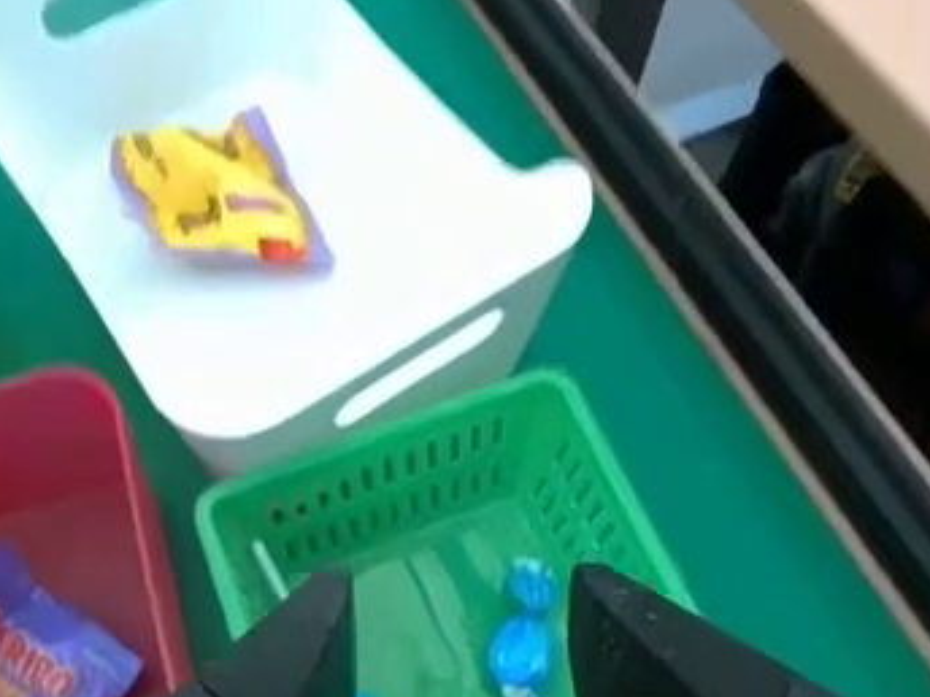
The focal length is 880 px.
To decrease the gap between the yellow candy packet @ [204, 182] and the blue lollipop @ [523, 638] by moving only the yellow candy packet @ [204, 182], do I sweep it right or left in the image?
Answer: right
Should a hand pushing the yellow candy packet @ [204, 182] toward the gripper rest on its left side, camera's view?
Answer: yes
